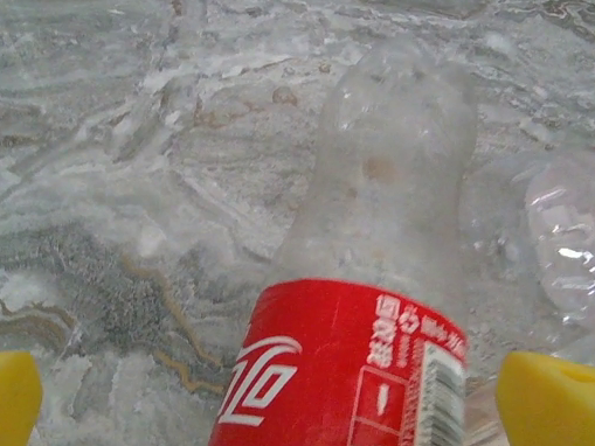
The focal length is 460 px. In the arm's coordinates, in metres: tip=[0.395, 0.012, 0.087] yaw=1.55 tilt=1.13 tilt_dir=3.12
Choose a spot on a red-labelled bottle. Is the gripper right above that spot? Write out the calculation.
Red-labelled bottle: at (348, 375)
Where the gripper would land: (267, 392)
Gap right in the image: about 0.017 m
Gap up in the image: about 0.002 m
Image right, in the arm's axes = (cos(yaw), sin(yaw)) = (cos(1.55), sin(1.55)) = (0.021, 1.000)
Image up, in the arm's axes = (-sin(yaw), cos(yaw)) = (-1.000, 0.021)
Move = gap right * image right + gap up * image up = 0.017 * (0.021, 1.000) + 0.002 * (-1.000, 0.021) = (-0.002, 0.017) m
New position = tip + move = (0.395, 0.012) + (-0.002, 0.017) = (0.393, 0.029) m
Length of the move = sqrt((-0.002)^2 + 0.017^2) = 0.017 m
Lined up (within 0.02 m)? 0.017 < 0.02, so yes
